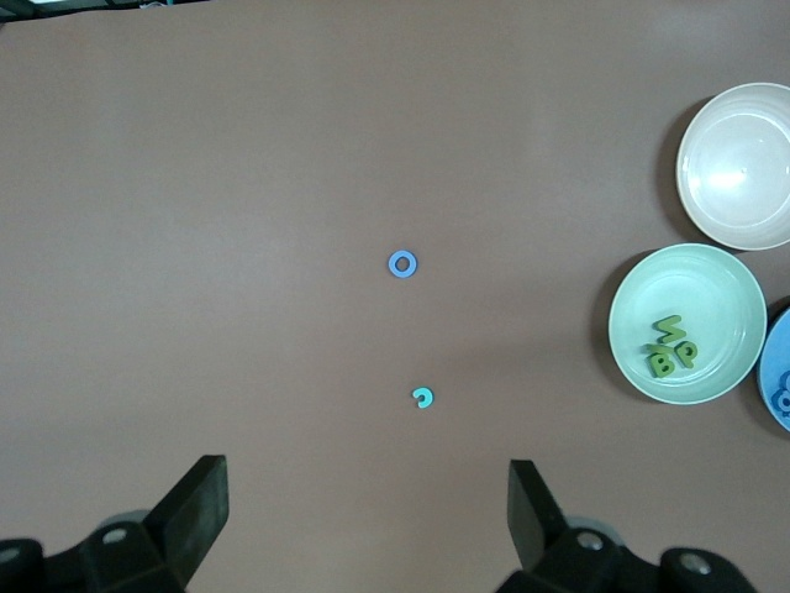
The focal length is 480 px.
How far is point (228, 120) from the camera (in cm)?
57.0
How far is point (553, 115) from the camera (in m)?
0.583
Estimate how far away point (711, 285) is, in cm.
59.8
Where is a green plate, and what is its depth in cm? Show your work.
Pixel: (693, 281)
Endpoints: (687, 243), (687, 404)
Apparent size = 404 - 243 = 161 px
Physical size ≈ 19.9 cm
Depth = focal length * physical size / apparent size = 480 * 19.9 / 161 = 59.3 cm
